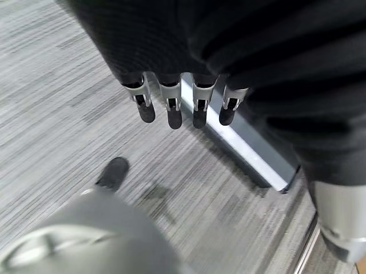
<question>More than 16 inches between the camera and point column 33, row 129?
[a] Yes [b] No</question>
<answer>a</answer>
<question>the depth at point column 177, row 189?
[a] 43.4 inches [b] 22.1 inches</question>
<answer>b</answer>
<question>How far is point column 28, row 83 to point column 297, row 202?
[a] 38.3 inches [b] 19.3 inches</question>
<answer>a</answer>
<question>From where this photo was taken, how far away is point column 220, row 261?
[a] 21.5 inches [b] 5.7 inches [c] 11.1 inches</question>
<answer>a</answer>
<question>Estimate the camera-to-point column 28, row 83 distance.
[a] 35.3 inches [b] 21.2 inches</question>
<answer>b</answer>
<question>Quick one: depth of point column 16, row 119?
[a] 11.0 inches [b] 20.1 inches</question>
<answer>b</answer>
